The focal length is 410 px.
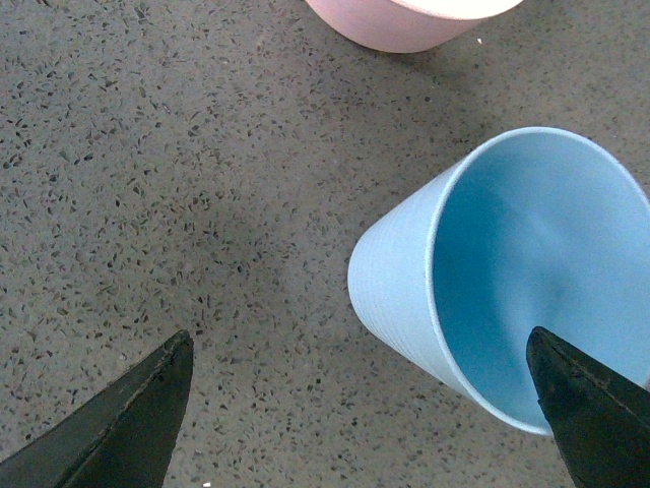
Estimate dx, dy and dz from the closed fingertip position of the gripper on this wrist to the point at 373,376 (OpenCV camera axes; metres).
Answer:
(0.012, 0.031, 0.068)

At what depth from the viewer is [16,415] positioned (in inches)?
5.15

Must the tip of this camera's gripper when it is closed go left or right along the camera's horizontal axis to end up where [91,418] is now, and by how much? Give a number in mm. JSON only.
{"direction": "left", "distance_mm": 48}

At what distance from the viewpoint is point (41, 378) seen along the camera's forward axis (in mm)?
134

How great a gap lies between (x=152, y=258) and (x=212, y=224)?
0.082ft

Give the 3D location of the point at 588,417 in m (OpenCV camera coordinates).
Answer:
(0.052, 0.033, 0.079)

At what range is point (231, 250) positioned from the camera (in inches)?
6.14

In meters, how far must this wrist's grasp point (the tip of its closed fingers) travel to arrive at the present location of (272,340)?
0.07

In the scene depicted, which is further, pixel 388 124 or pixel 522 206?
pixel 388 124

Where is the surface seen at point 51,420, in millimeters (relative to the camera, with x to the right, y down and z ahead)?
(-91, 57, 133)

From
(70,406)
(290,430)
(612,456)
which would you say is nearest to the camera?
(612,456)

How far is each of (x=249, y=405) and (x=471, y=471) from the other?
0.10 metres

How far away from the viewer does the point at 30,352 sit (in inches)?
5.26

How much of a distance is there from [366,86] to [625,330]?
13.4 centimetres

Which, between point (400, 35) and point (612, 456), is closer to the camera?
point (612, 456)

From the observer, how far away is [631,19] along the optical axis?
235 mm

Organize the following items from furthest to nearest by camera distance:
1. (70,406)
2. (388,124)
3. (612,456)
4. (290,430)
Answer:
(388,124) > (290,430) > (70,406) > (612,456)

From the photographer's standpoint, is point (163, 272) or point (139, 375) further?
point (163, 272)

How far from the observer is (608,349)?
0.11 meters

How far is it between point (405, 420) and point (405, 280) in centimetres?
9.8

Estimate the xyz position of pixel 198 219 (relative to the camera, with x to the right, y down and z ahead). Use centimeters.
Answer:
(-4.8, -1.1, 15.3)

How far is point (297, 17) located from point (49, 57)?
97 millimetres

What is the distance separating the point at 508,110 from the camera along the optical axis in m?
0.20

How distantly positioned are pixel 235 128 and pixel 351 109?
0.05 metres

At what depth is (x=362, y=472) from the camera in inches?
6.43

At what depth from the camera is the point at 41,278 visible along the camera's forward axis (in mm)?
136

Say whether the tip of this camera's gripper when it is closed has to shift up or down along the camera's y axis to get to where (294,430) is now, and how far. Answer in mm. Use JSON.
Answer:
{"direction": "down", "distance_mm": 48}
